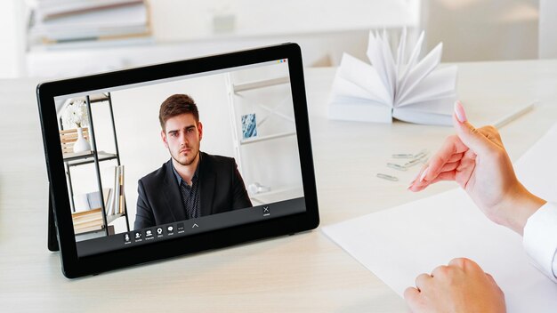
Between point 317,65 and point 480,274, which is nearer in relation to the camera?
point 480,274

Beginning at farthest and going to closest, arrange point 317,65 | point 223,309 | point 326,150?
point 317,65 > point 326,150 > point 223,309

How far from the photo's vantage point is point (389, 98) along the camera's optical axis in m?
1.44

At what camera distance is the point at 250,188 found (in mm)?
1019

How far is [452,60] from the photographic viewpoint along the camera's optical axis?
2.86 m

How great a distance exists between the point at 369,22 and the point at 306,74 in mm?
1099

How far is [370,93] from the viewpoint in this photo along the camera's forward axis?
4.78 ft

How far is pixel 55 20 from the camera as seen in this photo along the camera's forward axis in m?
2.78

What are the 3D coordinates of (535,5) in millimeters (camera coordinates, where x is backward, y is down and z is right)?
(-2885, -592, 1008)

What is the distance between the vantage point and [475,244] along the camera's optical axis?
1023 millimetres

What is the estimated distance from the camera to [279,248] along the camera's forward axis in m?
1.04

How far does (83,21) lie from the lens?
2756mm

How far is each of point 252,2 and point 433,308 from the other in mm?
2221

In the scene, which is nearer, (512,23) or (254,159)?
(254,159)

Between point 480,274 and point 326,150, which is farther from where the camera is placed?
point 326,150

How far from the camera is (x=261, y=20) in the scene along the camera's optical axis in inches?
111

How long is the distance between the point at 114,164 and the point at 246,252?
0.72 feet

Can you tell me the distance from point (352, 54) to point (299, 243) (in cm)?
176

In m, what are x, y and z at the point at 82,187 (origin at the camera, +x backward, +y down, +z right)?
(-0.97, 0.04, -0.26)

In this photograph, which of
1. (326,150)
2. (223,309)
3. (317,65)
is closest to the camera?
(223,309)

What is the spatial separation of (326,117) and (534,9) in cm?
173

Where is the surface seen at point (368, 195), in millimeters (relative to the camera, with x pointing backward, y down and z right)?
(-1179, 62, 145)

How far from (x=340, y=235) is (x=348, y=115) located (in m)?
0.46
